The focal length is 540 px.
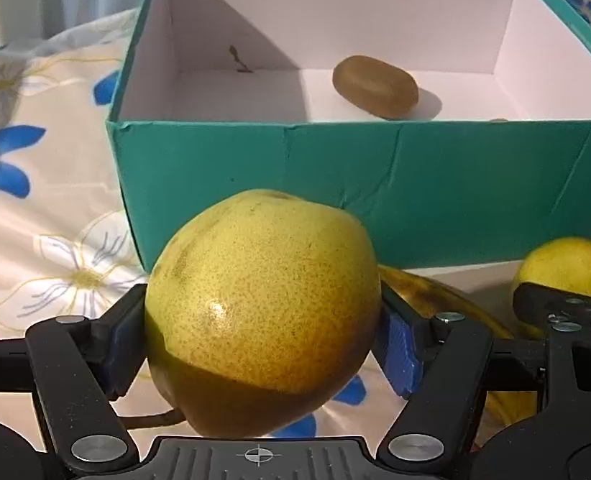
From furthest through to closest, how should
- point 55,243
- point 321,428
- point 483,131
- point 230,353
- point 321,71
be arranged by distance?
point 321,71 > point 55,243 > point 321,428 > point 483,131 > point 230,353

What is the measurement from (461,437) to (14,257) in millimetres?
298

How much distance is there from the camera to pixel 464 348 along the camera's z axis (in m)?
0.093

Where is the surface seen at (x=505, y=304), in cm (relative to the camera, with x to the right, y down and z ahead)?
(12.0, 4.0, 29.2)

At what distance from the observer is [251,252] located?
0.380 ft

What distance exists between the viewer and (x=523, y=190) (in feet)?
0.846

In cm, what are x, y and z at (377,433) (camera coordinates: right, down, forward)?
(4.0, 9.4, 24.6)

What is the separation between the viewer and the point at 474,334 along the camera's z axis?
9.7cm

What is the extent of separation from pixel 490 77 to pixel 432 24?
0.079m

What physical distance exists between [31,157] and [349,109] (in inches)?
9.41

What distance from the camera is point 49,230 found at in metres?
0.311

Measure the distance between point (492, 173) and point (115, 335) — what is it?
0.200m

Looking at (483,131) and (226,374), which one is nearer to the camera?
(226,374)

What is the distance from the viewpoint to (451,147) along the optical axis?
0.232 meters

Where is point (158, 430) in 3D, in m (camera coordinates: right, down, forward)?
(-0.063, 0.093, 0.241)

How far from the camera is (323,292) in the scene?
0.115 metres

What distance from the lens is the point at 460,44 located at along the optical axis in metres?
0.416

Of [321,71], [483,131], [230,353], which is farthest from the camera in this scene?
[321,71]

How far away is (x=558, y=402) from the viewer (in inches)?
2.85

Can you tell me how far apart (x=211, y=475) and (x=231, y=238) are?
66 millimetres

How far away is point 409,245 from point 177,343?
0.192 meters

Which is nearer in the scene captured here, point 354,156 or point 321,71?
point 354,156

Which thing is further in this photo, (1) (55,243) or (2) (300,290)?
(1) (55,243)
